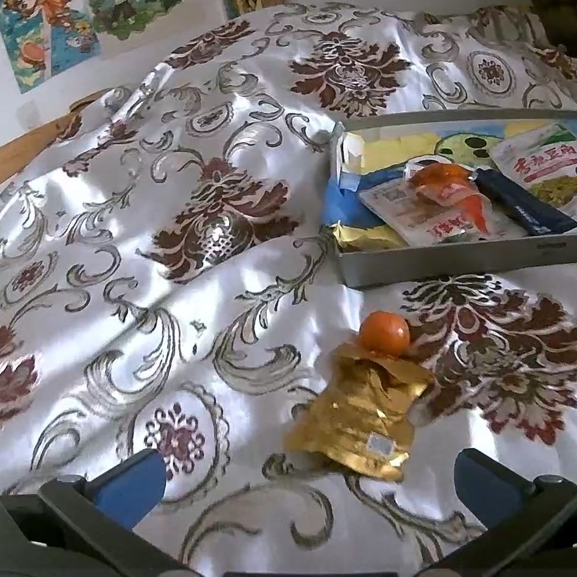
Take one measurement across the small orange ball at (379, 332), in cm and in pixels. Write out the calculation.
Real size ≈ 3.3 cm
Opposite edges: (360, 329), (410, 337)
Apparent size = sqrt((410 - 360)^2 + (337 - 329)^2) = 51 px
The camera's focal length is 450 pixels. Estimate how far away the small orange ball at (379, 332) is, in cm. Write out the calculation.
Distance = focal length * real size / apparent size = 450 * 3.3 / 51 = 29.1 cm
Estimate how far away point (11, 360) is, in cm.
24.7
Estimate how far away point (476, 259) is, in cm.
32.2
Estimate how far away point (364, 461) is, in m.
0.211
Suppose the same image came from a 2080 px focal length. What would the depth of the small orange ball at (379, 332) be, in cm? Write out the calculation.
Distance = focal length * real size / apparent size = 2080 * 3.3 / 51 = 134.6 cm
